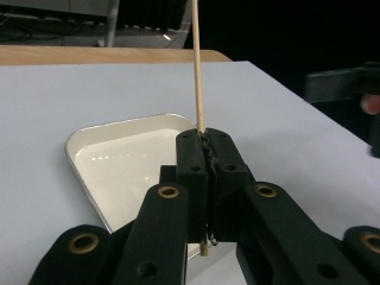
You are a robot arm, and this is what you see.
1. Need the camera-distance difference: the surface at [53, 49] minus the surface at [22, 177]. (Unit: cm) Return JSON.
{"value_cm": 20.5}
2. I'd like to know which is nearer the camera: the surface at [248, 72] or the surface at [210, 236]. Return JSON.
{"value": "surface at [210, 236]"}
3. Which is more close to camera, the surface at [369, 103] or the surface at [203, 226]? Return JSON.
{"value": "surface at [203, 226]"}
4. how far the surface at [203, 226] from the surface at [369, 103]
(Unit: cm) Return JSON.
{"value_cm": 19.7}
